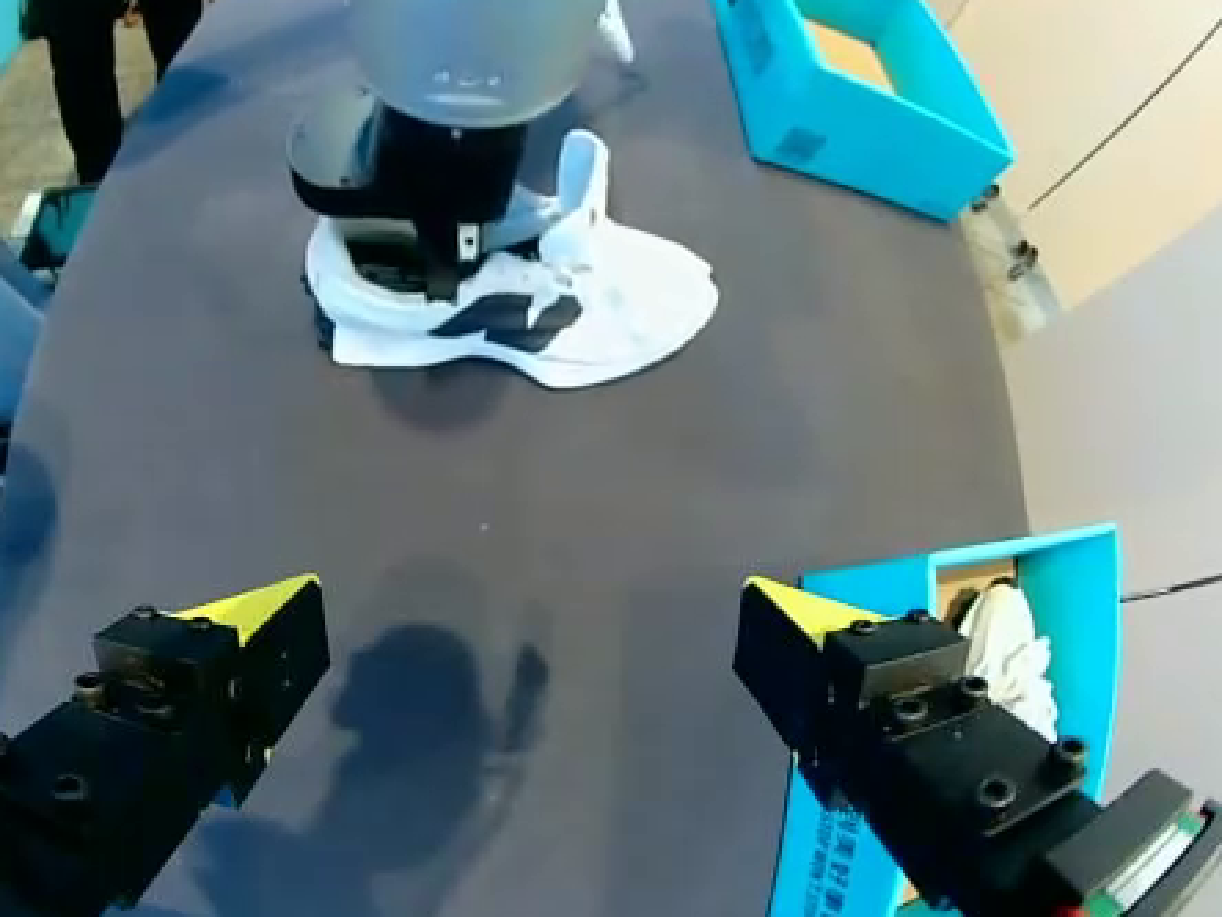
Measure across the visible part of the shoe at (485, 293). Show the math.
Physical size ≈ 24.4 cm
Edges: (329, 347), (651, 236)
Apparent size = √((651 - 329)² + (347 - 236)²) = 341 px
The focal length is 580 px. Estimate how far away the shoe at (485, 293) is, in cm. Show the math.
Distance = focal length · physical size / apparent size = 580 · 24.4 / 341 = 41.5 cm
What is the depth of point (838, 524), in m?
0.42
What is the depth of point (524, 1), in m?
0.15
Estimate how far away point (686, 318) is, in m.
0.41
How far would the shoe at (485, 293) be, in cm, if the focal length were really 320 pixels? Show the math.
Distance = focal length · physical size / apparent size = 320 · 24.4 / 341 = 22.9 cm
